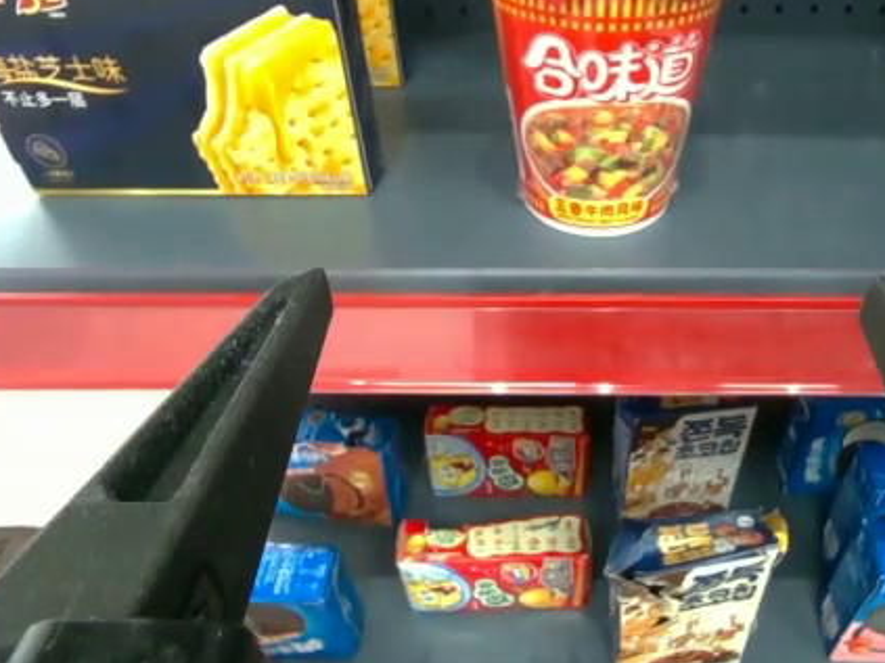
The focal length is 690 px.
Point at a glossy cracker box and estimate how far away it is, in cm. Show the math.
Position in the image: (503, 450)
Edge pixels: (427, 449), (588, 452)
Size in the image = √((588 − 427)² + (452 − 449)²) = 161 px
True size ≈ 14.9 cm
Depth = focal length × true size / size in the image = 690 × 14.9 / 161 = 63.9 cm
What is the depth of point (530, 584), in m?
0.557
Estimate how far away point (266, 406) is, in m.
0.099
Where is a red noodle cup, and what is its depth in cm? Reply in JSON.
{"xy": [605, 11], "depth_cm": 22.4}
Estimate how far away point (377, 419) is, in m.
0.618
